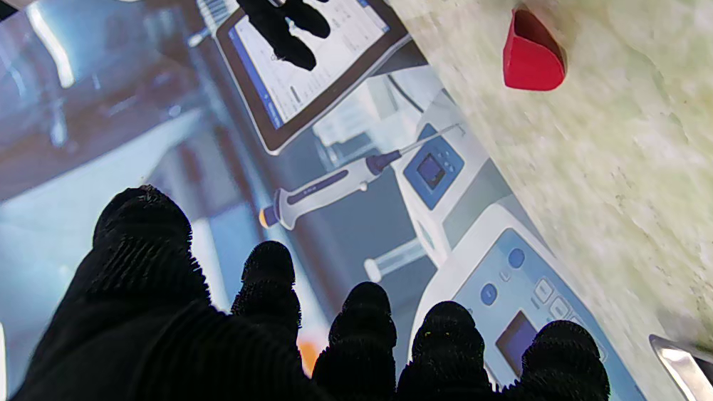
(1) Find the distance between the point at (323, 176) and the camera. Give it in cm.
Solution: 75.6 centimeters.
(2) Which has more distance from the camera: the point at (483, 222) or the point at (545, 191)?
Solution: The point at (483, 222).
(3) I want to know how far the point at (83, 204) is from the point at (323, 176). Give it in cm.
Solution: 54.7 centimeters.
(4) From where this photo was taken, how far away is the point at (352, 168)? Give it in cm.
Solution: 74.8 centimeters.
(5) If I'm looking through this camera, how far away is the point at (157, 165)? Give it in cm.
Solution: 84.0 centimeters.
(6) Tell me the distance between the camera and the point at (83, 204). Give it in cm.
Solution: 84.3 centimeters.
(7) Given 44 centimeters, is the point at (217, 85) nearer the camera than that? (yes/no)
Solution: No.
